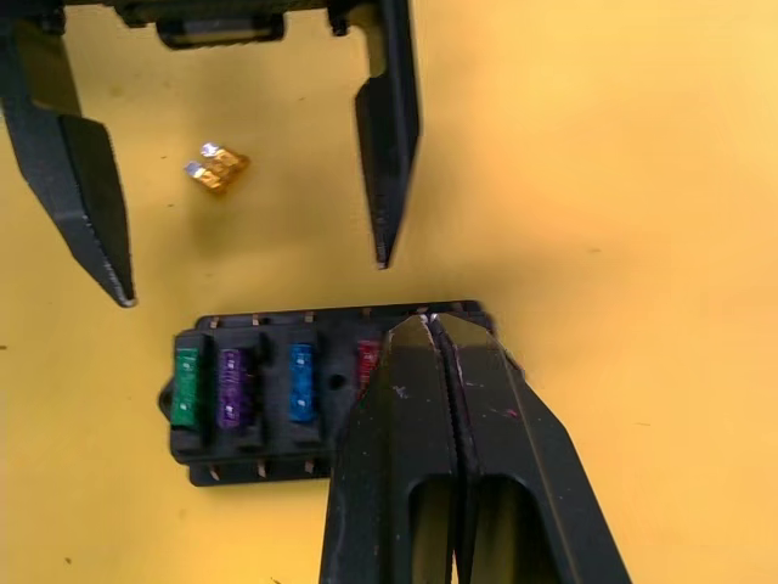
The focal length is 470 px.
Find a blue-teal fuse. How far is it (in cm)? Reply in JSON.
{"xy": [300, 355], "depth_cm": 13.8}
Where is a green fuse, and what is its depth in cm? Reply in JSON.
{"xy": [187, 358], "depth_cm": 13.5}
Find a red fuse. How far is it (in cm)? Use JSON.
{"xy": [362, 361], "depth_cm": 14.0}
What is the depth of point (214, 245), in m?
0.17
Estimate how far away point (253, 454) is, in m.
0.13
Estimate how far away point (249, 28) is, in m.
0.13
